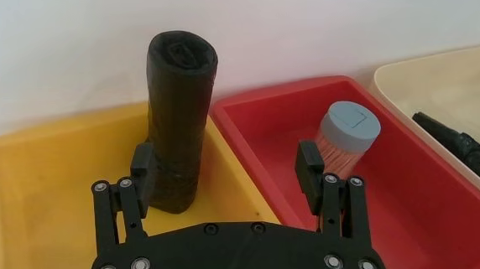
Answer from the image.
the plain black roll width (real): 0.040 m.
sensor-to-plain black roll distance: 0.229 m.
